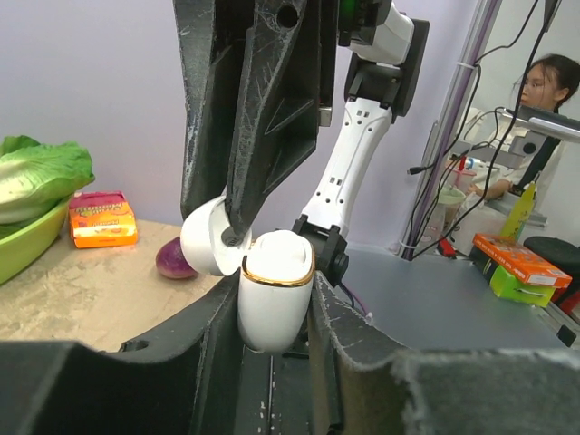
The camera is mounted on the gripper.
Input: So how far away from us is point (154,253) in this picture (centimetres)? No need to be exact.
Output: It's roughly 63 centimetres from the lens.
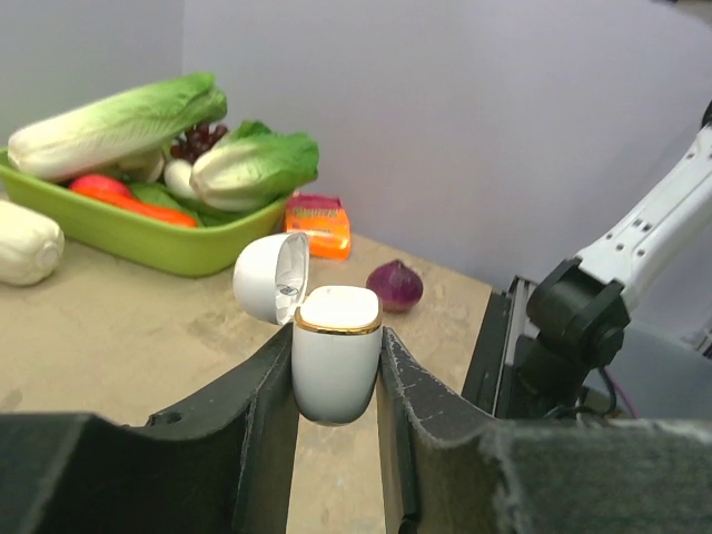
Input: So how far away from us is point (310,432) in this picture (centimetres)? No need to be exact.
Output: It's roughly 38 centimetres from the lens.
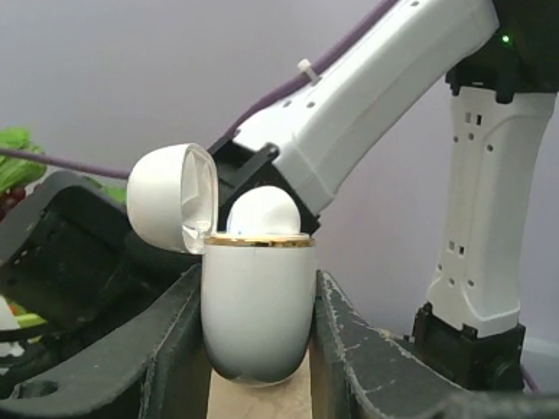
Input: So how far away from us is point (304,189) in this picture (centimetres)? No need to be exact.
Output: It's roughly 32 centimetres from the lens.
